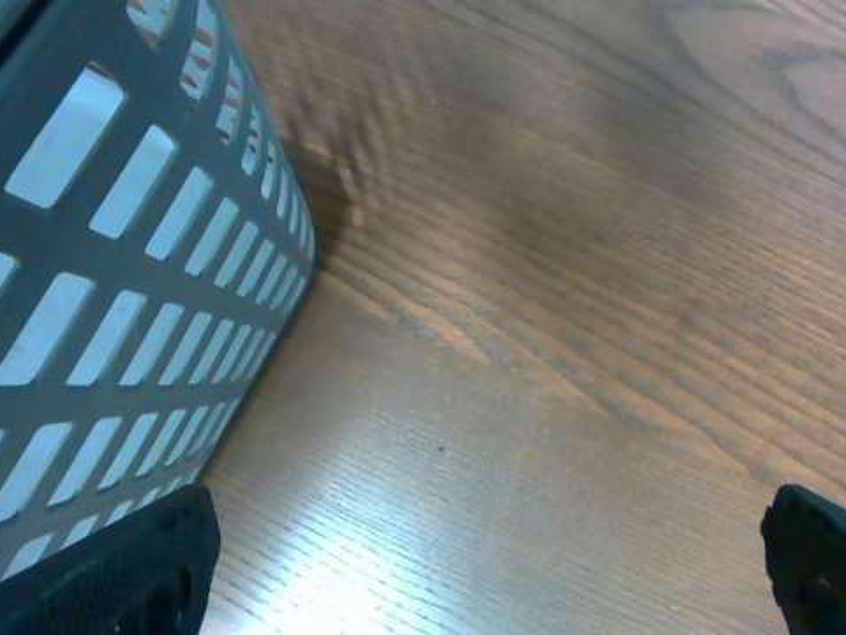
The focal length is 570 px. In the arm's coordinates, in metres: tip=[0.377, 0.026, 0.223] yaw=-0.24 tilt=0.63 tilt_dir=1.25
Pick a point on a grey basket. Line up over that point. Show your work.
Grey basket: at (115, 230)
Going straight down, the gripper lands at: (460, 448)
Gap right in the image: about -0.079 m
Gap up in the image: about 0.057 m
Image right, in the arm's axes = (cos(yaw), sin(yaw)) = (cos(-0.24), sin(-0.24)) = (0.971, -0.238)
Image up, in the arm's axes = (-sin(yaw), cos(yaw)) = (0.238, 0.971)
Move = gap right * image right + gap up * image up = -0.079 * (0.971, -0.238) + 0.057 * (0.238, 0.971) = (-0.063, 0.074) m
Target = tip + move = (0.377, 0.026) + (-0.063, 0.074) = (0.314, 0.100) m
Distance to move = sqrt((-0.063)^2 + 0.074^2) = 0.097 m
Lined up before the move (within 0.02 m)? 0.097 >= 0.02, so no
